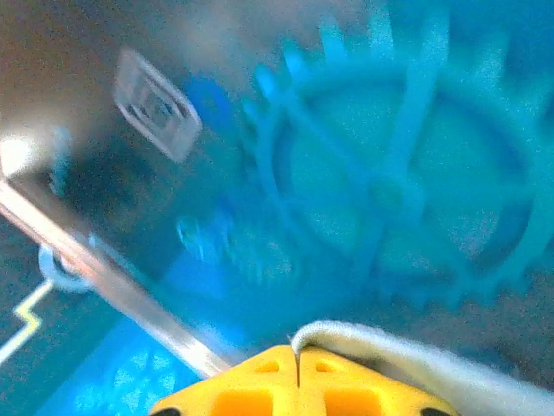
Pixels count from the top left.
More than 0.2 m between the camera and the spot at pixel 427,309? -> Yep.
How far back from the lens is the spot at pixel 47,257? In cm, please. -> Roughly 77.1 cm.
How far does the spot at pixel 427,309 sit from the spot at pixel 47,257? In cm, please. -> 71.5 cm
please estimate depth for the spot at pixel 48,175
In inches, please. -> I'd estimate 25.8 in.
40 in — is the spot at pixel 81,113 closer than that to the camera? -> Yep.
